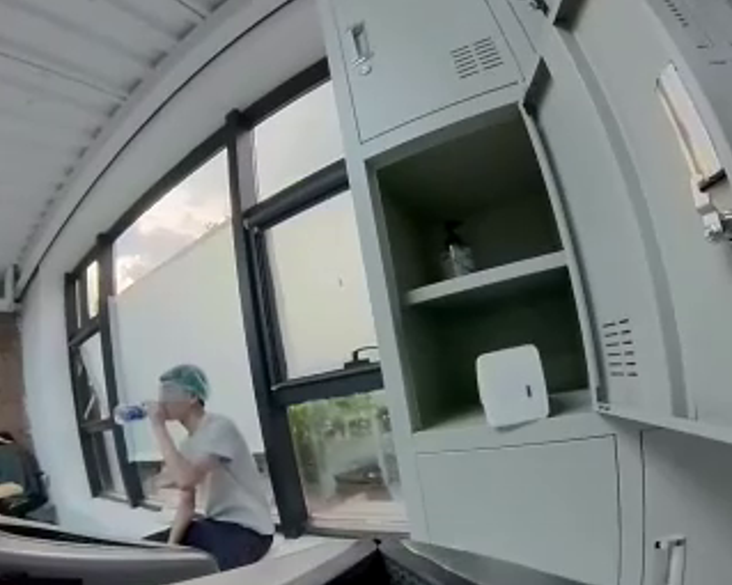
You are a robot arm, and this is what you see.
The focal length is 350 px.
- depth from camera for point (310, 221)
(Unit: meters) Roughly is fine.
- The depth is 1.50 m.
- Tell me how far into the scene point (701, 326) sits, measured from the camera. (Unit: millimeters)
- I'd say 191 mm.
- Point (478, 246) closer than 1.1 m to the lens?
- yes
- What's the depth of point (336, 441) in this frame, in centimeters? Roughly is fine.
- It's roughly 139 cm from the lens.
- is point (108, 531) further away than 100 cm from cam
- yes
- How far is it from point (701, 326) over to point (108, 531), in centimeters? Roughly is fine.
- They're about 315 cm apart.
